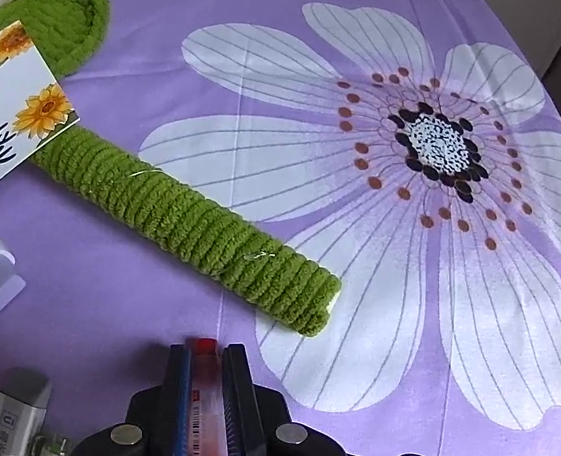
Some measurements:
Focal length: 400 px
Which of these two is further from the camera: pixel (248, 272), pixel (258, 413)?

Pixel (248, 272), by depth.

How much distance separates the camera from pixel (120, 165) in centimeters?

The camera is 12.9 cm from pixel (120, 165).

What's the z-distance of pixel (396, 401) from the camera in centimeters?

About 12.6 cm.

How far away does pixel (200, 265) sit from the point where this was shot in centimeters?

It's roughly 12.7 cm from the lens.

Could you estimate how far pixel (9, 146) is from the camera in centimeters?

I'd say 12.4 cm.

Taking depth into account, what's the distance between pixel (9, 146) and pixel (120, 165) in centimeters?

roughly 4.8 cm

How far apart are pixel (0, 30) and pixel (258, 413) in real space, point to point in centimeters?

21.1 cm

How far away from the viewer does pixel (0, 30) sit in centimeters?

Close to 15.1 cm.

